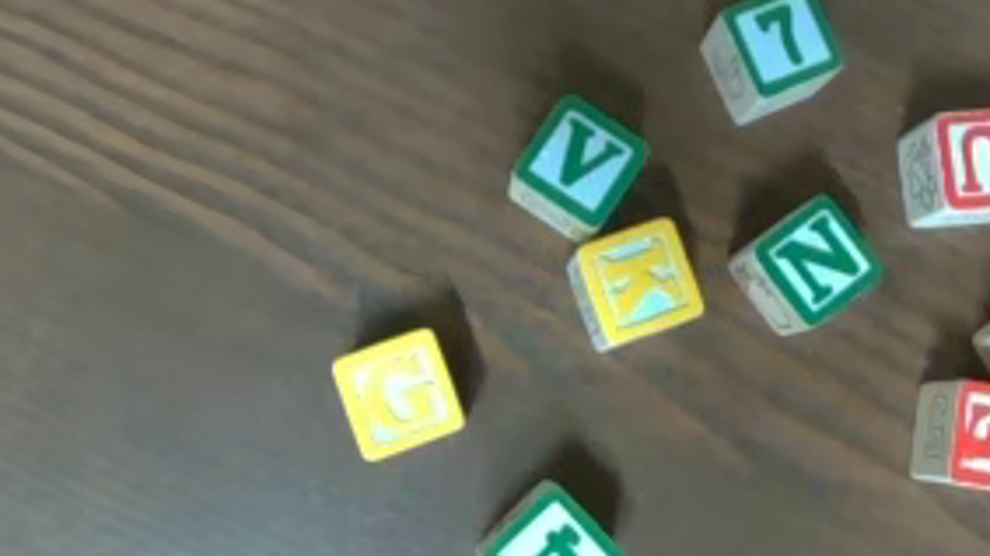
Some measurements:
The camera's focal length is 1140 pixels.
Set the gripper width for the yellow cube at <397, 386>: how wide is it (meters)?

0.030

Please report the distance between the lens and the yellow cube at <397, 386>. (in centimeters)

31.9

